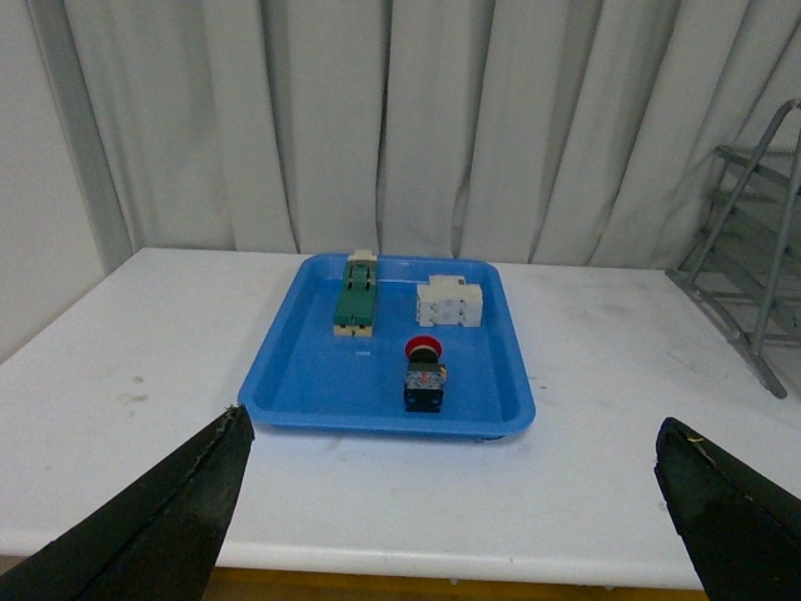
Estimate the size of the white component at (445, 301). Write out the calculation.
True span ≈ 7.7 cm
Edge pixels: (417, 301), (482, 301)
Span in pixels = 482 - 417 = 65 px
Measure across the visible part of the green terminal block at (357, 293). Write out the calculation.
True span ≈ 4.3 cm
Edge pixels: (341, 291), (376, 296)
Span in pixels = sqrt((376 - 341)^2 + (296 - 291)^2) = 35 px
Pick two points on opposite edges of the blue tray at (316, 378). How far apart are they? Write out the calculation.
True span ≈ 26.4 cm
Edge pixels: (266, 338), (518, 351)
Span in pixels = sqrt((518 - 266)^2 + (351 - 338)^2) = 252 px
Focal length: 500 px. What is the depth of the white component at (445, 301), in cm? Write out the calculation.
Depth = focal length * true span / span in pixels = 500 * 7.7 / 65 = 59.2 cm
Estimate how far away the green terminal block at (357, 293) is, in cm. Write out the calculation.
Depth = focal length * true span / span in pixels = 500 * 4.3 / 35 = 61.4 cm
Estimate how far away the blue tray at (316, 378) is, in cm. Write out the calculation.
Depth = focal length * true span / span in pixels = 500 * 26.4 / 252 = 52.4 cm
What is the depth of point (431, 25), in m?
0.57
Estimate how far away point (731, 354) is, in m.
0.58
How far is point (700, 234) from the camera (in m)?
0.72
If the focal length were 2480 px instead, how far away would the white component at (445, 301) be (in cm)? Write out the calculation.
Depth = focal length * true span / span in pixels = 2480 * 7.7 / 65 = 293.8 cm
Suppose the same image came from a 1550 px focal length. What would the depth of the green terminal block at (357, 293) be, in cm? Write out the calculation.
Depth = focal length * true span / span in pixels = 1550 * 4.3 / 35 = 190.4 cm
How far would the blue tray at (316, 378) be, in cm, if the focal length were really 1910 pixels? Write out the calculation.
Depth = focal length * true span / span in pixels = 1910 * 26.4 / 252 = 200.1 cm
